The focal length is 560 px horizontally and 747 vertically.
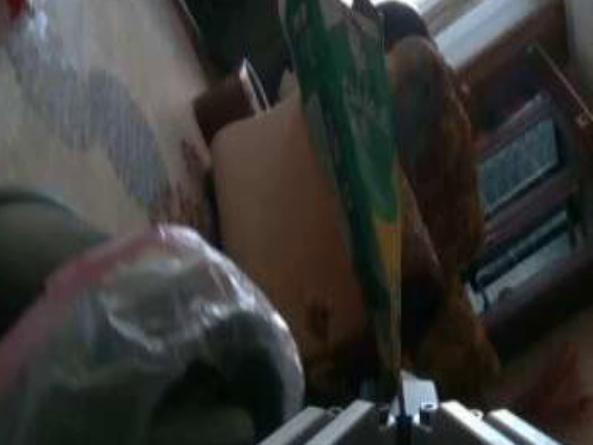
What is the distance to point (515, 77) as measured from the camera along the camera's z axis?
4.25 metres

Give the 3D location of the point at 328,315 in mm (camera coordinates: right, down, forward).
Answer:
(94, 198, 1584)

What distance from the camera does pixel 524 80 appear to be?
4.21m

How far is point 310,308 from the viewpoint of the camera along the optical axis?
1627 millimetres

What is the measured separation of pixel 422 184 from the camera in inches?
78.16

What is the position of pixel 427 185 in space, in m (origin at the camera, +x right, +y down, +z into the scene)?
(0.487, -0.103, 2.011)

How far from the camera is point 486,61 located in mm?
4263

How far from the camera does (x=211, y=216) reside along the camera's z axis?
2.07 meters

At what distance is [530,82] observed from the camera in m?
4.17

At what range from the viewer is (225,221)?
1986 mm
